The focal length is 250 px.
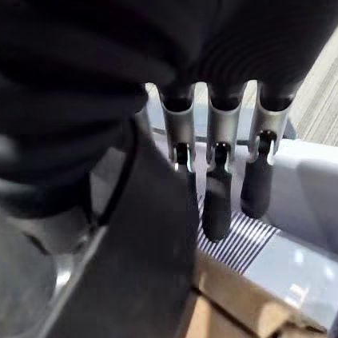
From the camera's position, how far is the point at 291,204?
156 mm

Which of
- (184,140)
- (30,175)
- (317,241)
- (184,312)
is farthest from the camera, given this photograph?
(317,241)

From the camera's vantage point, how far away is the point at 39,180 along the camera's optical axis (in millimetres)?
64

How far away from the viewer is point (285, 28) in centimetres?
7.1

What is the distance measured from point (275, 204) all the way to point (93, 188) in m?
0.133

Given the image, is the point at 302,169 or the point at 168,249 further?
the point at 302,169

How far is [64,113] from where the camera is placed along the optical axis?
55mm

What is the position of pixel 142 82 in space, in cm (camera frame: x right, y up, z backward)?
(-0.6, 2.1, -6.5)

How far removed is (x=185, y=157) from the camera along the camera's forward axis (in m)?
0.130

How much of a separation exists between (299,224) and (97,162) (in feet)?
0.478

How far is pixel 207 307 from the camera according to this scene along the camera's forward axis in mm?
106

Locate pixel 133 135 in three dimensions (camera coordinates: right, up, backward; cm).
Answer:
(-1.0, 1.0, -7.8)

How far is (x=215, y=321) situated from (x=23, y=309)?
71 millimetres

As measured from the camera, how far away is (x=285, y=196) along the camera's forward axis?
0.154m

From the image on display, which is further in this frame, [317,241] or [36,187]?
[317,241]

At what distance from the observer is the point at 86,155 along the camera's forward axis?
64 mm

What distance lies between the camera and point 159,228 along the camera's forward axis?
3.40 inches

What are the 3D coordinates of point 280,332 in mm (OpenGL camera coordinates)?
(40, -59, -86)

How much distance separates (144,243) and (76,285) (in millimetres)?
22

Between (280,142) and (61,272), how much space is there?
0.124 meters

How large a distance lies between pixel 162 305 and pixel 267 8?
98 millimetres

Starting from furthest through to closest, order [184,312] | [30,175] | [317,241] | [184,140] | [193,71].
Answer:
[317,241]
[184,140]
[184,312]
[193,71]
[30,175]

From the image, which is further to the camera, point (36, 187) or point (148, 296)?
point (148, 296)
